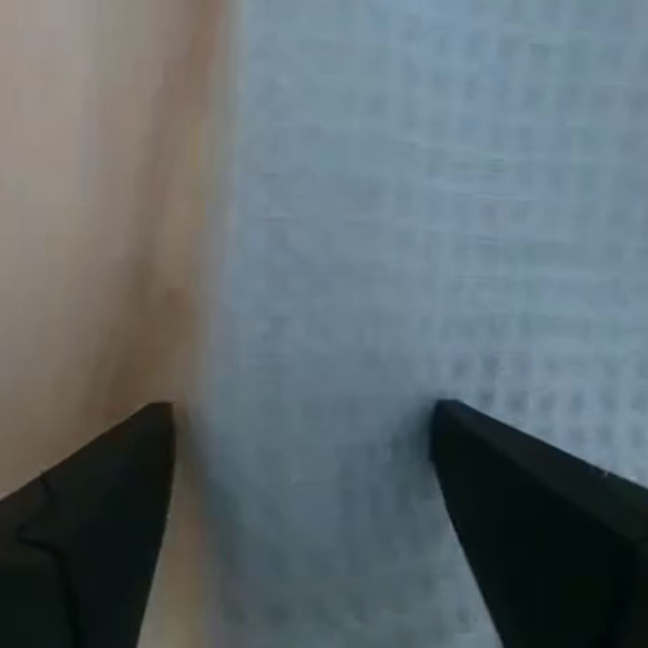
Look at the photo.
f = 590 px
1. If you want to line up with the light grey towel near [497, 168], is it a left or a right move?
right
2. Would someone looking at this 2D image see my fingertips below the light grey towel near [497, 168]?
yes
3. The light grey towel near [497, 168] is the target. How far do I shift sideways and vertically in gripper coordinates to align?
right by 4 cm; up by 5 cm
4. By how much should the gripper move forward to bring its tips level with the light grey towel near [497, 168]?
approximately 2 cm
